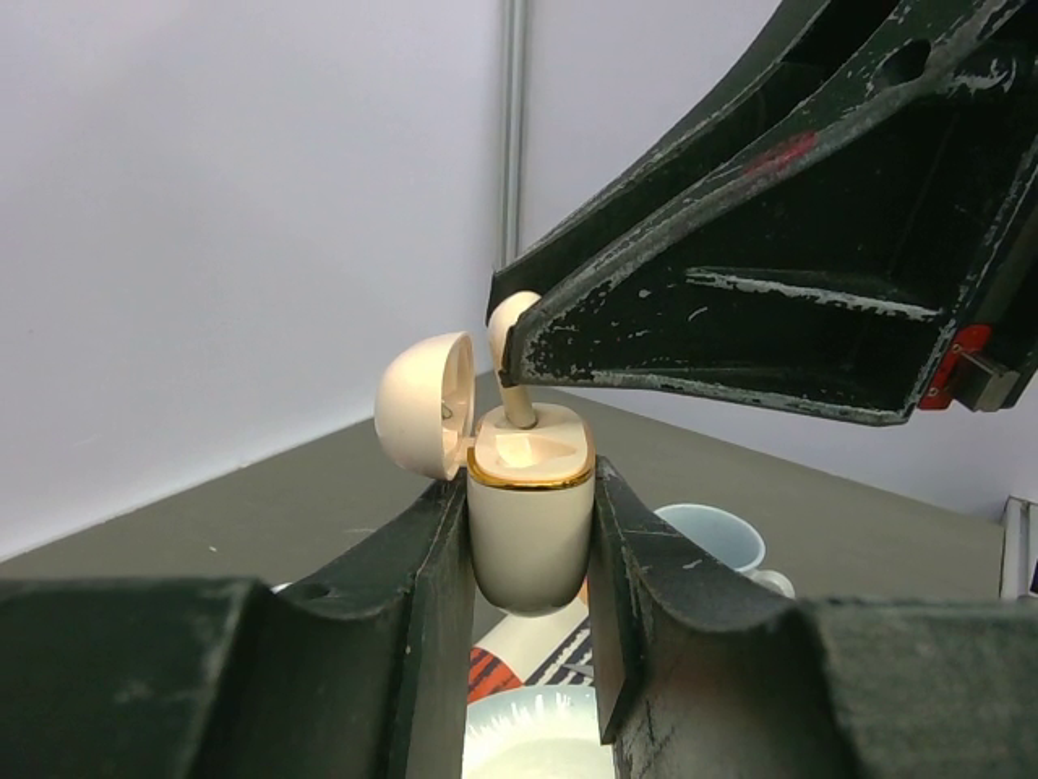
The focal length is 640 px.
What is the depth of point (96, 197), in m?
0.56
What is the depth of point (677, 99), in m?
0.82
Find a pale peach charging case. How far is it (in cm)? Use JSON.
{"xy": [527, 458], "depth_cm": 12.1}
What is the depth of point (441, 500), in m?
0.11
